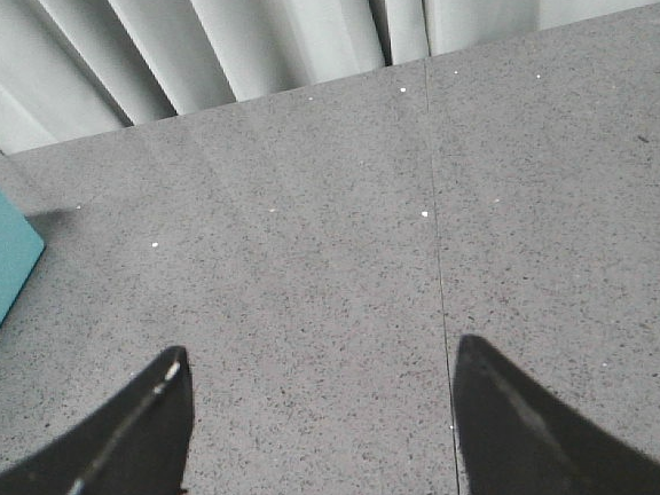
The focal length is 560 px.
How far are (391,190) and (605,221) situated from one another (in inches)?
6.91

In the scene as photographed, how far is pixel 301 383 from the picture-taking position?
414mm

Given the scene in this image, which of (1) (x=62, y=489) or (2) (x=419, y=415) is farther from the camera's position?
(2) (x=419, y=415)

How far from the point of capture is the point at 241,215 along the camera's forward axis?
0.553 m

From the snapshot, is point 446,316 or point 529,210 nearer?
point 446,316

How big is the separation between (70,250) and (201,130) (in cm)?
20.4

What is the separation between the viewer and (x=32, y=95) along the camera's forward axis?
69.9 cm

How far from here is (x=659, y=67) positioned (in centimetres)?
50.9

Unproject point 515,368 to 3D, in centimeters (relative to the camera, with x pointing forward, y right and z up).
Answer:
(9.9, 3.2, -2.1)

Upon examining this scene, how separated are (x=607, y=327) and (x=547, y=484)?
0.337 meters

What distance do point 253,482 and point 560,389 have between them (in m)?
0.205

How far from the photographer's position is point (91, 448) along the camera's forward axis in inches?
3.01

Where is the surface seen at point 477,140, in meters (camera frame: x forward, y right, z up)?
(0.521, 0.135, 0.099)

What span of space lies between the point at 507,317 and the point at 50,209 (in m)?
0.530

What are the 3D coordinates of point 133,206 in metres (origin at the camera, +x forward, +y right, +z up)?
(0.616, -0.216, 0.045)

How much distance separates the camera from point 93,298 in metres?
0.539

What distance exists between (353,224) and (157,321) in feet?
0.631

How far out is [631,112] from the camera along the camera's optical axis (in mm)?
484

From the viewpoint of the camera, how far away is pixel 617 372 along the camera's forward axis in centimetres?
35.3

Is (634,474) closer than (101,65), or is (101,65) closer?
(634,474)

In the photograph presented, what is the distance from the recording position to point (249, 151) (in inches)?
24.31

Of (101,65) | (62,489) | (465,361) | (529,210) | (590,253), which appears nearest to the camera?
(62,489)

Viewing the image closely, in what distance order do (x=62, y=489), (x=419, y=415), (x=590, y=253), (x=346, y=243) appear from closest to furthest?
(x=62, y=489), (x=419, y=415), (x=590, y=253), (x=346, y=243)
